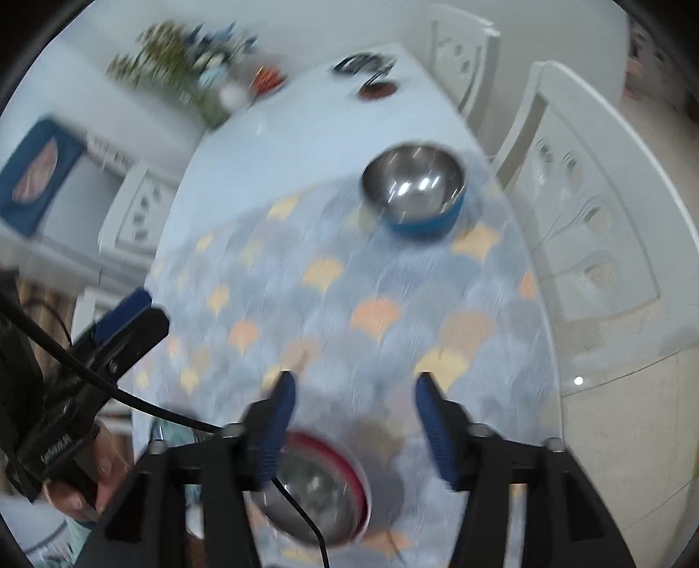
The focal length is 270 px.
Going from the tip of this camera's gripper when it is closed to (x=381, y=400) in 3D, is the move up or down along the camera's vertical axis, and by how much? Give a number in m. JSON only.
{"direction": "down", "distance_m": 0.054}

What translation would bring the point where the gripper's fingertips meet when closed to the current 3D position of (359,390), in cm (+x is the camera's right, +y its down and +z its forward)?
(0.7, 4.7, 14.0)

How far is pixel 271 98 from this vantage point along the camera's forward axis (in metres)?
0.61

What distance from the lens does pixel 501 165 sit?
13.02 inches

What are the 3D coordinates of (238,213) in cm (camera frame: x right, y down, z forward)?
(-20.6, -17.7, 43.9)

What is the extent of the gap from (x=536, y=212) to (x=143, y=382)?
75.1cm

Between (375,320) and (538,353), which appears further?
(375,320)

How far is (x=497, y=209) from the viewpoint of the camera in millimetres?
264

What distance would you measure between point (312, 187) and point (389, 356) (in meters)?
0.28

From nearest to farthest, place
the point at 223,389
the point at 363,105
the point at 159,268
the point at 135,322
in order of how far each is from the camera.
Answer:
1. the point at 135,322
2. the point at 223,389
3. the point at 363,105
4. the point at 159,268

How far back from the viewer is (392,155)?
27.1 centimetres

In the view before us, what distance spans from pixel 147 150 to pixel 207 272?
0.70 metres

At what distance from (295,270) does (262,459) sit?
294 millimetres

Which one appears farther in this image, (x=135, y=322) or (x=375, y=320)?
(x=375, y=320)

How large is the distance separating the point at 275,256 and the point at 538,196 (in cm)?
37.9

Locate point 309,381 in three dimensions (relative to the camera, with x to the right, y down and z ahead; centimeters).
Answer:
(-4.8, 8.0, 29.3)

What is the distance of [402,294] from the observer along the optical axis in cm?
28.2

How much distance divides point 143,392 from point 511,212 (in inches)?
27.47

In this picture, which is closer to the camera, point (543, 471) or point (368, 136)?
point (543, 471)

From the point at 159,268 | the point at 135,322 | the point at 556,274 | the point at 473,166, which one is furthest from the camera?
the point at 159,268

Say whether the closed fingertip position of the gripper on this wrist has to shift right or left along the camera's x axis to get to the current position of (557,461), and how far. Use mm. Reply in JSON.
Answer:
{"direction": "right", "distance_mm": 62}

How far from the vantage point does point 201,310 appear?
395 millimetres

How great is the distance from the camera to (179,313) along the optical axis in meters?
0.42

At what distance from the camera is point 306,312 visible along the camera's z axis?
0.32m

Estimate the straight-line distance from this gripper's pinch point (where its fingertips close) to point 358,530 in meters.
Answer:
0.15

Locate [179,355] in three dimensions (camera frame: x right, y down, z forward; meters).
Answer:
(-0.295, 0.078, 0.390)

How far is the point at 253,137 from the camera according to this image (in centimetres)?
54.2
